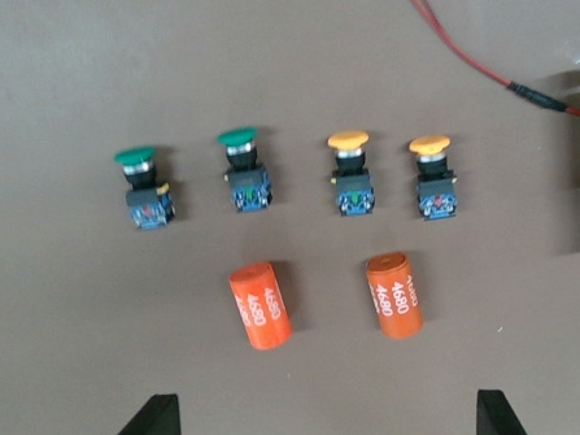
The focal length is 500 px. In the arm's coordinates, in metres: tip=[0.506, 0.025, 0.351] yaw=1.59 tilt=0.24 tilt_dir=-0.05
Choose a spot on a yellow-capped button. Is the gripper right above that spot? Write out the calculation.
Yellow-capped button: at (343, 142)
Where the gripper would land: (358, 164)
Gap right in the picture ≈ -0.014 m
Gap up in the picture ≈ 0.022 m
Picture right, in the arm's axes = (cos(yaw), sin(yaw)) = (cos(1.59), sin(1.59)) = (-0.019, 1.000)
Picture up, in the arm's axes = (-sin(yaw), cos(yaw)) = (-1.000, -0.019)
Move = gap right × picture right + gap up × picture up = -0.014 × (-0.019, 1.000) + 0.022 × (-1.000, -0.019) = (-0.022, -0.014) m
Target = tip + move = (0.506, 0.025) + (-0.022, -0.014) = (0.484, 0.011) m
Length of the move = √((-0.022)² + (-0.014)²) = 0.026 m
Lined up (within 0.02 m)? 0.026 ≥ 0.02, so no
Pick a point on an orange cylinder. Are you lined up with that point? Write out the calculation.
Orange cylinder: at (253, 285)
Where the gripper would land: (358, 164)
Gap right in the picture ≈ -0.106 m
Gap up in the picture ≈ -0.119 m
Picture right, in the arm's axes = (cos(yaw), sin(yaw)) = (cos(1.59), sin(1.59)) = (-0.019, 1.000)
Picture up, in the arm's axes = (-sin(yaw), cos(yaw)) = (-1.000, -0.019)
Move = gap right × picture right + gap up × picture up = -0.106 × (-0.019, 1.000) + (-0.119) × (-1.000, -0.019) = (0.121, -0.104) m
Target = tip + move = (0.506, 0.025) + (0.121, -0.104) = (0.627, -0.079) m
Length of the move = √(0.121² + (-0.104)²) = 0.160 m
Lined up (within 0.02 m)? 0.160 ≥ 0.02, so no
